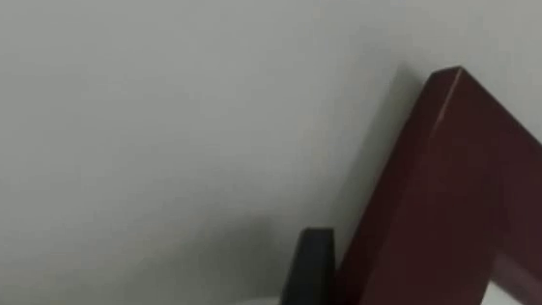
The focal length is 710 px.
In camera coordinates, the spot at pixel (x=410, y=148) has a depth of 18.0cm.
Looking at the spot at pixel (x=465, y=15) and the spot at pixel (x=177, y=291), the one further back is the spot at pixel (x=465, y=15).
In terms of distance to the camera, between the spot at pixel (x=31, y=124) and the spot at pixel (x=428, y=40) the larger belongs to the spot at pixel (x=428, y=40).
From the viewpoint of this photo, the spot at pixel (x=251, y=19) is 17.0cm away.
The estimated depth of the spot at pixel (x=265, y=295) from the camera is 16.5cm.
